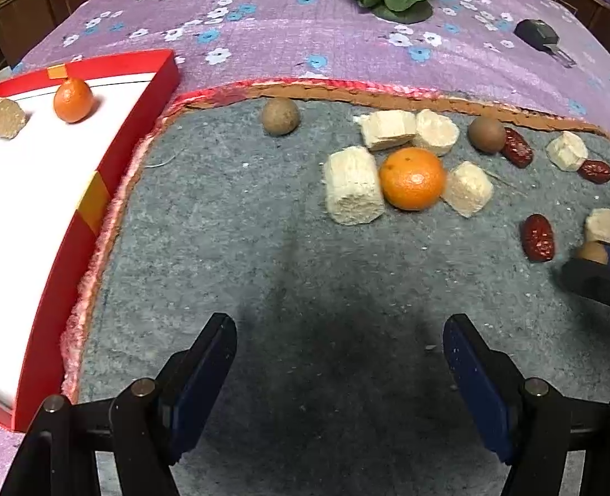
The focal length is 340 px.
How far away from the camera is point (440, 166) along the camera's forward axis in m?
0.157

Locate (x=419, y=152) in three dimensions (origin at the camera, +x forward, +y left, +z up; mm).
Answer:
(158, -56, 47)

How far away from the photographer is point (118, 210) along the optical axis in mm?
168

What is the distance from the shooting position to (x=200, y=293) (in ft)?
0.493

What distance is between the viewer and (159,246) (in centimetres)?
16.1

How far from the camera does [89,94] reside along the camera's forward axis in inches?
7.95

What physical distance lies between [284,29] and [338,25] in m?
0.051

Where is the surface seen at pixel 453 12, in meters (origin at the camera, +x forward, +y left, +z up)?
(0.313, -0.174, 0.285)

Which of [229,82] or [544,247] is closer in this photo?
[544,247]

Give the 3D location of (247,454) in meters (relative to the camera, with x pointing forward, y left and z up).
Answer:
(0.118, 0.025, -0.082)

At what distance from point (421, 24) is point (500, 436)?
370 mm

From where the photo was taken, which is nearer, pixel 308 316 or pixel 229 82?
pixel 308 316

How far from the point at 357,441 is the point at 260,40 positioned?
299 millimetres

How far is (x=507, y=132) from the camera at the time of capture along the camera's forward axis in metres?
0.183

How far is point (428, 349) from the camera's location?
139mm

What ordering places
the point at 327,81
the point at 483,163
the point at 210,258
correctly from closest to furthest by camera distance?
the point at 210,258, the point at 483,163, the point at 327,81

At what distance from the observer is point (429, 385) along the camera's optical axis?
13.1 centimetres

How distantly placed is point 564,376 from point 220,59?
1.064 ft

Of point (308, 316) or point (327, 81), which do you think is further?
point (327, 81)

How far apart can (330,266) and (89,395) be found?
0.132 meters

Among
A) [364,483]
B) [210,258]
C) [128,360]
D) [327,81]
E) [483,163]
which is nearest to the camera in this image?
[364,483]

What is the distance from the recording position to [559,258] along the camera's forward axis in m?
0.159

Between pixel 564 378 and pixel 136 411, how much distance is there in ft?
0.596
